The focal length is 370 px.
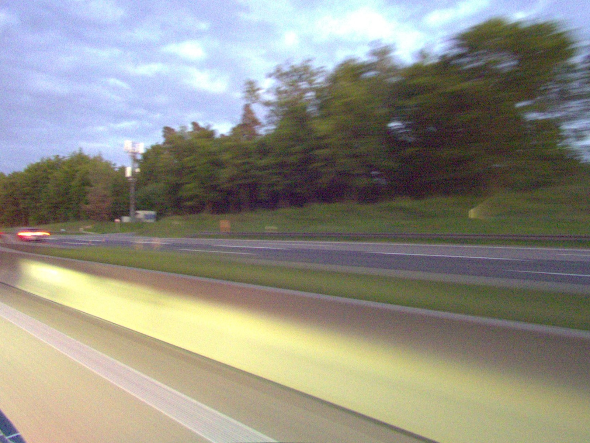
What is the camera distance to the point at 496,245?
2378cm

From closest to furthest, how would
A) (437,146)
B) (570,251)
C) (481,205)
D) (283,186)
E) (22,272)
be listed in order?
(22,272) < (570,251) < (481,205) < (437,146) < (283,186)

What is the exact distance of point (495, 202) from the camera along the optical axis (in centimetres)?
3107

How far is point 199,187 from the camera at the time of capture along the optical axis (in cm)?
5075

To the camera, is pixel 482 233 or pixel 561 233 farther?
pixel 482 233

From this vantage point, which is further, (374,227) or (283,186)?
(283,186)

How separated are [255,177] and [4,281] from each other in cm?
3721

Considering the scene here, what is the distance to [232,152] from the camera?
46371 mm

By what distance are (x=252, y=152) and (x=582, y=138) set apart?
32.6 metres

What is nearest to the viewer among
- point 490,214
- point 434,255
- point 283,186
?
point 434,255

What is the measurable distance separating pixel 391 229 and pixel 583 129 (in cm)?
1592

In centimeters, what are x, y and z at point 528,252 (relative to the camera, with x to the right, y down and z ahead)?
(1144, 148, 1876)

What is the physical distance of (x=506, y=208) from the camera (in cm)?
2844

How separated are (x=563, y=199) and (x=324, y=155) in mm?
19361

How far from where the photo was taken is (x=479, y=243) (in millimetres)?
24520

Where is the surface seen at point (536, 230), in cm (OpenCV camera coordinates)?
(1537, 53, 2439)

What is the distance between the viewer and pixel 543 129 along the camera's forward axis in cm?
2961

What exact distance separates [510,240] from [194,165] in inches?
1530

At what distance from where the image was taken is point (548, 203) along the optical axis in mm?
27526

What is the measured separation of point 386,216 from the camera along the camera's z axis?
34.8 meters

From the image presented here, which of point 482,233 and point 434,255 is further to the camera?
point 482,233

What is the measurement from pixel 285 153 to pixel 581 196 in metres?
27.9

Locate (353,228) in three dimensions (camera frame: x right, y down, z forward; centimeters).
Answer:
(519, 58, 3314)
